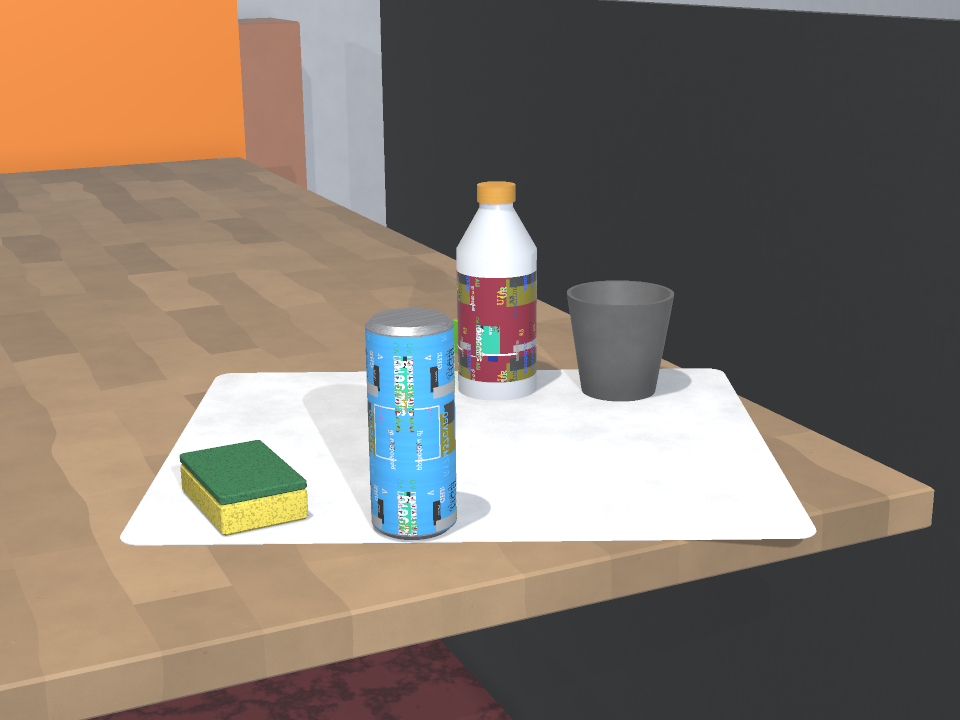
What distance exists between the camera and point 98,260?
1.602m

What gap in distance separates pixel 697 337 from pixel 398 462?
89.6cm

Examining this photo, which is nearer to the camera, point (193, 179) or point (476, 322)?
point (476, 322)

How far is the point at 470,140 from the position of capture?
2.176 meters

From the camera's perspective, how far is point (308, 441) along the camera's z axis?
100.4cm

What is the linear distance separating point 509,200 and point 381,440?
0.312 m

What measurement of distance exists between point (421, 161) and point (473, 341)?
1334 mm

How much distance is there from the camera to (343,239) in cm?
170.5

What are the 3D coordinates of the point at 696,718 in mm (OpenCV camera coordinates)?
(279, 462, 1770)

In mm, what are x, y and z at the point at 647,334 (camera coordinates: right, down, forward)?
(130, -20, 1065)

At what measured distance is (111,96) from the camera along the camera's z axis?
2281mm

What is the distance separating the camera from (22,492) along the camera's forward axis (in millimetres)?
915

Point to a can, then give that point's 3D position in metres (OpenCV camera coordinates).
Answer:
(411, 422), at (-0.040, 0.037, 0.808)

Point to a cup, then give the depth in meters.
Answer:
(619, 337), 1.061 meters

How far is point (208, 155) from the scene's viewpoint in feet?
7.790

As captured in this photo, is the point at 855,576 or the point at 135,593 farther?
the point at 855,576

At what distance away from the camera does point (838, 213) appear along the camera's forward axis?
138.6cm

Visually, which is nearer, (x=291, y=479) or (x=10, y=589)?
(x=10, y=589)

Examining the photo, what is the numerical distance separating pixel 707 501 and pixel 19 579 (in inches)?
16.73
